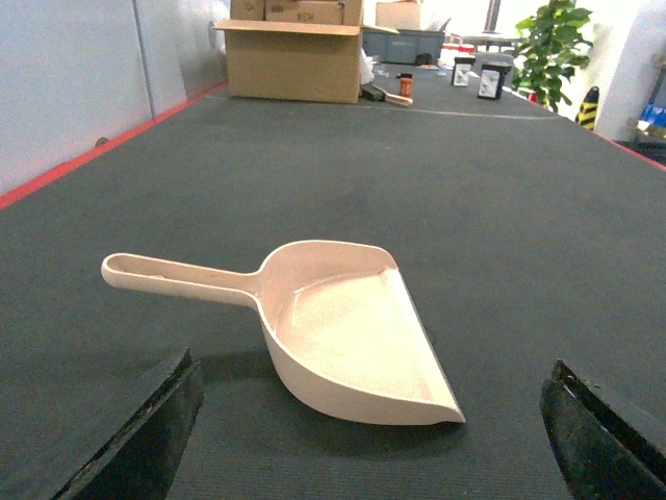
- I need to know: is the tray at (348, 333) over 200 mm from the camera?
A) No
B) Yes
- B
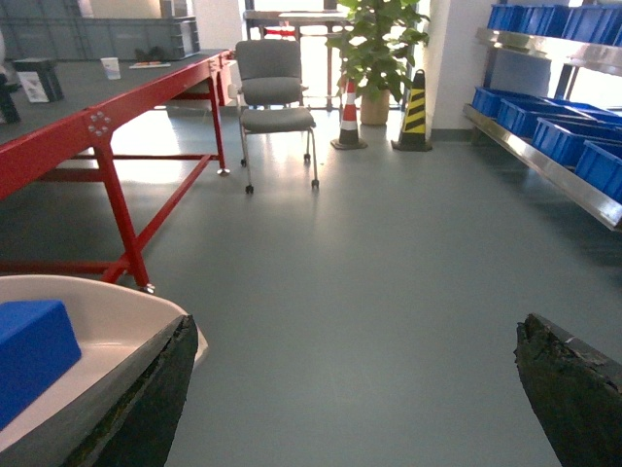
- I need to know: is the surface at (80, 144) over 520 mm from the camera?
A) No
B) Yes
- B
